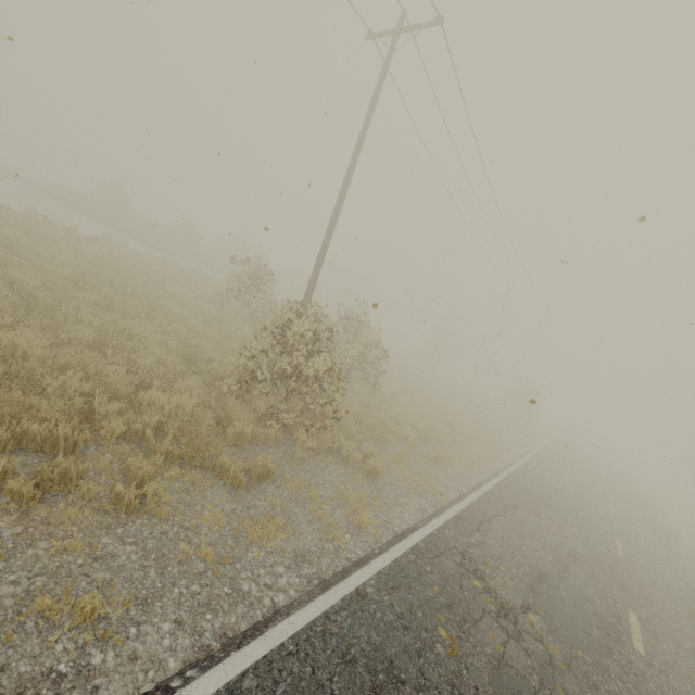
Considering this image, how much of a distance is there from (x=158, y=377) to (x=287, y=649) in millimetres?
5891

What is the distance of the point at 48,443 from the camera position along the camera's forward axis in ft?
14.9

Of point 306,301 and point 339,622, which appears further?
point 306,301

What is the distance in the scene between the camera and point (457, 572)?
5836 mm

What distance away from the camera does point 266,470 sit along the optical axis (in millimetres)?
6008

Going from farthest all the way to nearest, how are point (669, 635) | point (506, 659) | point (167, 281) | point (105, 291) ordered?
1. point (167, 281)
2. point (105, 291)
3. point (669, 635)
4. point (506, 659)

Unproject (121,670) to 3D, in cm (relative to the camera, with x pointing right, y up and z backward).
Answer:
(-185, -264, -284)

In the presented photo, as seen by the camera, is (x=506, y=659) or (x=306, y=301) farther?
(x=306, y=301)

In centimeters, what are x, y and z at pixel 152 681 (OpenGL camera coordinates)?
(-160, -274, -285)

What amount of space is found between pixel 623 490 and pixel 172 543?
25.6 metres

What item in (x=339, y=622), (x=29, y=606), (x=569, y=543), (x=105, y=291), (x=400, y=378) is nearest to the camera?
(x=29, y=606)

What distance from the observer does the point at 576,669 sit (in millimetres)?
4957

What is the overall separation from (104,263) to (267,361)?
8806 millimetres

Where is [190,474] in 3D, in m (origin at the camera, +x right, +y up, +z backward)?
(-2.40, -1.94, -5.32)

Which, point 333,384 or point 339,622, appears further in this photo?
point 333,384

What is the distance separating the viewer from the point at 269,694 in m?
3.04

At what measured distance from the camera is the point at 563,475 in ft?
54.8

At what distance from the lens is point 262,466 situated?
5.98 meters

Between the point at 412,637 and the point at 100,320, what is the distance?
874 cm
